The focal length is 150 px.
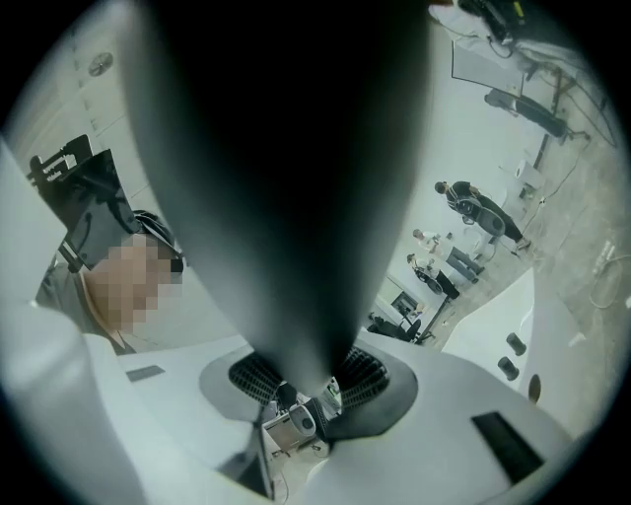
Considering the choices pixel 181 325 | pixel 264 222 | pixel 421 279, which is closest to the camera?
pixel 264 222

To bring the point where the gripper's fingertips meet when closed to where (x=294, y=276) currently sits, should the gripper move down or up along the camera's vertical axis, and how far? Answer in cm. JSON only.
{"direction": "up", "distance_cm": 4.5}

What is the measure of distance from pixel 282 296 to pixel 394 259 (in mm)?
4736

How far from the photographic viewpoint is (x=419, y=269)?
138.03 inches

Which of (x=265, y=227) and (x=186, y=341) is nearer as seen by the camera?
(x=265, y=227)

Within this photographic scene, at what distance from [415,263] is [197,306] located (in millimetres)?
5005

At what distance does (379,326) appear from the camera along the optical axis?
3007mm

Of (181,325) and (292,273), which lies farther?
(181,325)

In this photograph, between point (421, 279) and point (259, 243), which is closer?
point (259, 243)

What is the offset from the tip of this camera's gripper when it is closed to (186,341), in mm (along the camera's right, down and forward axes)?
(-2522, 1681, 2071)

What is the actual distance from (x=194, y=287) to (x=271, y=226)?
2438 mm

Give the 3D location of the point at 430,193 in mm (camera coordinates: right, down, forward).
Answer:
(2897, -1519, 2986)

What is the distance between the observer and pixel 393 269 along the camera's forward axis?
12.930 ft

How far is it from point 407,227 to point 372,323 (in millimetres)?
3006

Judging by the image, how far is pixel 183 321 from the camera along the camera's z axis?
1.905m

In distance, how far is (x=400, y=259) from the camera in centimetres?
407.5

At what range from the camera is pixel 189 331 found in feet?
6.900

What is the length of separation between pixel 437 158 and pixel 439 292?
3.222 metres

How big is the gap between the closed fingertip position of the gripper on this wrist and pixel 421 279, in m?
4.461

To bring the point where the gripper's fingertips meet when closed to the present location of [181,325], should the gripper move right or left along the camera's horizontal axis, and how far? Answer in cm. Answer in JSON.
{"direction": "left", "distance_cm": 226.8}

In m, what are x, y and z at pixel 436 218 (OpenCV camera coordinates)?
(3.192, -0.951, 3.176)

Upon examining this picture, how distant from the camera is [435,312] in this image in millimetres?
2962

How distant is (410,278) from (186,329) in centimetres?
529.1

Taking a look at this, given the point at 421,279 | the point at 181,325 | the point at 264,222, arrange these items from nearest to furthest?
the point at 264,222 → the point at 181,325 → the point at 421,279

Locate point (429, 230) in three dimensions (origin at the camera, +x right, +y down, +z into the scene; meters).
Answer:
(3.228, -0.689, 3.516)

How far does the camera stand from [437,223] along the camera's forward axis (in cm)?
322.4

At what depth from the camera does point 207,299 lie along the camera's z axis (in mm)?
2010
